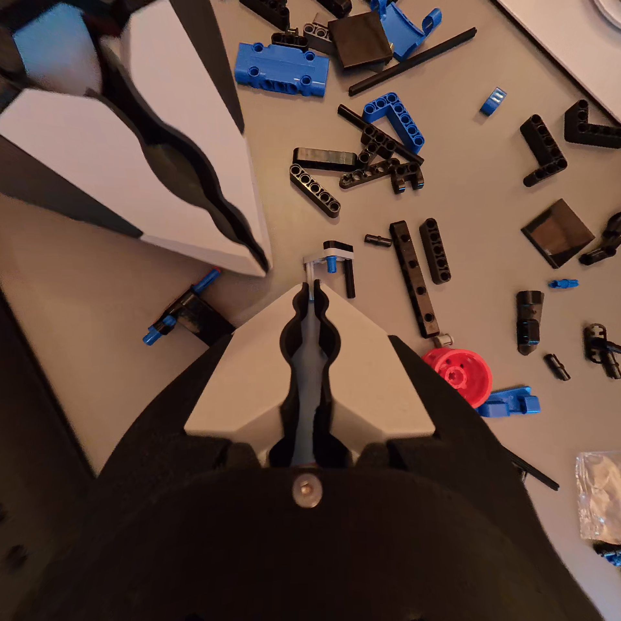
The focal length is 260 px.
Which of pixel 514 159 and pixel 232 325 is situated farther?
pixel 514 159

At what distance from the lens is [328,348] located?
106mm

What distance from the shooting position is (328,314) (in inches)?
4.14

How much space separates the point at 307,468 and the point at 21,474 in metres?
0.160

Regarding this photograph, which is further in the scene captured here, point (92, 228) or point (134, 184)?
point (92, 228)

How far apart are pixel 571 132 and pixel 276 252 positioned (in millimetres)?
202

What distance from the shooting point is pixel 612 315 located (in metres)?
0.160

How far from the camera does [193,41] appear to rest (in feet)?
0.281

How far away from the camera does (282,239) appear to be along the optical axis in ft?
0.519

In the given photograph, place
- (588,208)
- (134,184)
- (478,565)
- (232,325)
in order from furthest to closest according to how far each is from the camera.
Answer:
1. (588,208)
2. (232,325)
3. (134,184)
4. (478,565)

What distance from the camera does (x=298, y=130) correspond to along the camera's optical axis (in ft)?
0.541

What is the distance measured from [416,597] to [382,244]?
0.146 metres

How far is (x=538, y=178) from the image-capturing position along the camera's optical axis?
0.162m

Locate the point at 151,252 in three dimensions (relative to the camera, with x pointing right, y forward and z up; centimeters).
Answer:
(-9.4, 15.4, 3.5)

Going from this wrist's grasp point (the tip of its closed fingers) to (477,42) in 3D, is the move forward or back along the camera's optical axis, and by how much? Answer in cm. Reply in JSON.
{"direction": "forward", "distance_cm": 2.2}

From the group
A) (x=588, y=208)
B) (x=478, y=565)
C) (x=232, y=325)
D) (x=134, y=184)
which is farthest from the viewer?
(x=588, y=208)

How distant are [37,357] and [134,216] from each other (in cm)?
12.2

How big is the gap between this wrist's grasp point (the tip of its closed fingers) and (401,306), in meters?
0.056

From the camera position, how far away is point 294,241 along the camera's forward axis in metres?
0.158

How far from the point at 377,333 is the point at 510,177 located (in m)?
0.156

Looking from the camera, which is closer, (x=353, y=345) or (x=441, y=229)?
(x=353, y=345)

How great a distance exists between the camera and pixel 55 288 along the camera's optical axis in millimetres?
150

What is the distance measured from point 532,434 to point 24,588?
0.265 metres

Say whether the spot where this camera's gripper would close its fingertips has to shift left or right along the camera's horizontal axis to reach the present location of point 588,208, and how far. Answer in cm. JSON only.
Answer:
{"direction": "right", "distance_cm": 17.7}

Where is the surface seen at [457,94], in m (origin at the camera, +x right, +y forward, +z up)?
(0.096, 0.171, 0.141)

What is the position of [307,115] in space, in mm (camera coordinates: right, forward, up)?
(-2, 166, 124)

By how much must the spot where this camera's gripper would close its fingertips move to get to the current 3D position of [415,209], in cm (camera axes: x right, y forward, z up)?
(6.5, 1.0, 4.9)
